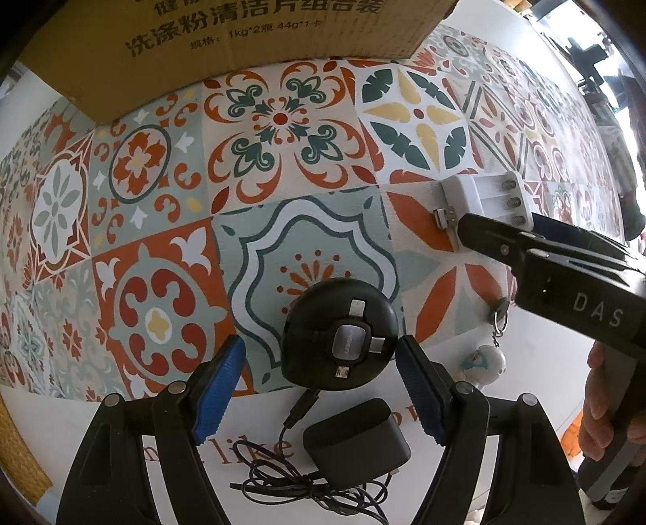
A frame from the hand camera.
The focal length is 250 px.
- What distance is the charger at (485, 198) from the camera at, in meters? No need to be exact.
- around 0.13 meters
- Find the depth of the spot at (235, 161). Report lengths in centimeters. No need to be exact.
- around 12 centimeters
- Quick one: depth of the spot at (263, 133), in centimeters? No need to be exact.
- around 12 centimeters
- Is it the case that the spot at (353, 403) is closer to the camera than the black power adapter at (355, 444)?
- nope
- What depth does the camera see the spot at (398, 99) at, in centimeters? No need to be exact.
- around 13 centimeters
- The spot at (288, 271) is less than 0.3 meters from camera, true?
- yep
